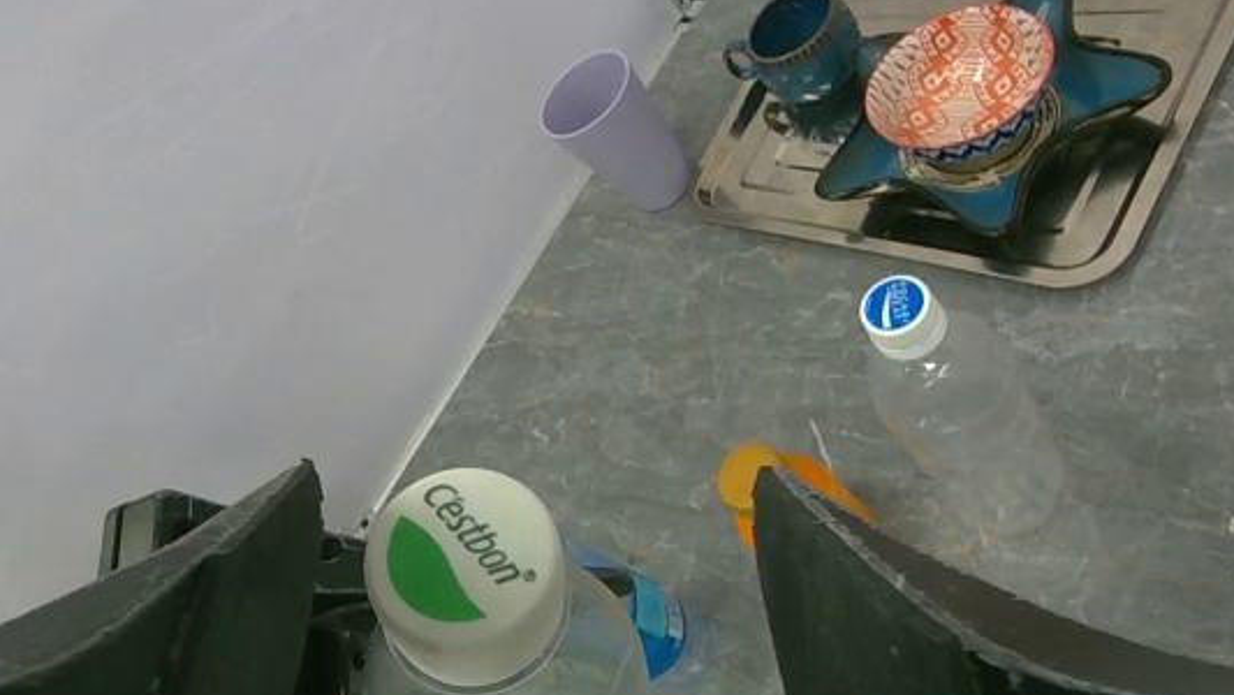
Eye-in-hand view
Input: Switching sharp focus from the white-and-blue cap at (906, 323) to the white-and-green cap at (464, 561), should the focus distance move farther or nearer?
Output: nearer
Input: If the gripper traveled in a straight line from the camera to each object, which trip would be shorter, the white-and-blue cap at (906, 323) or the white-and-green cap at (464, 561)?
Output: the white-and-green cap
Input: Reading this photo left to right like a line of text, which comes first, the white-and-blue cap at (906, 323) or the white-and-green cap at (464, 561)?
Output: the white-and-green cap
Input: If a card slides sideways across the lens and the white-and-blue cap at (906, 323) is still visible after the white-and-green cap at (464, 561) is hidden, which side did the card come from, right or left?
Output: left
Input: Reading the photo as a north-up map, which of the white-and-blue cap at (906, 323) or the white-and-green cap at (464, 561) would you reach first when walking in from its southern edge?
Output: the white-and-green cap
